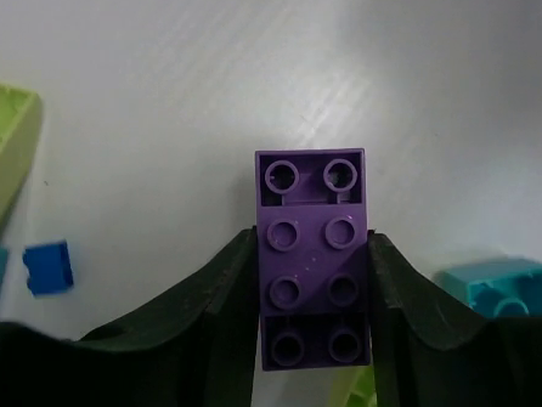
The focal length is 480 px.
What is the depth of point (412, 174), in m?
0.175
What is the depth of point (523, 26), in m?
0.182
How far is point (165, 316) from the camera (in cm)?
8.3
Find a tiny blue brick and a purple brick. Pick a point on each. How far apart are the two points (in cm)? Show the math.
Tiny blue brick: at (48, 264), depth ≈ 14.9 cm
Purple brick: at (312, 219), depth ≈ 13.2 cm
Offset across the image ≈ 8.6 cm
Depth offset = 14.9 - 13.2 = 1.7 cm
Distance = sqrt(offset across the image^2 + depth offset^2) = sqrt(8.6^2 + 1.7^2) = 8.8 cm
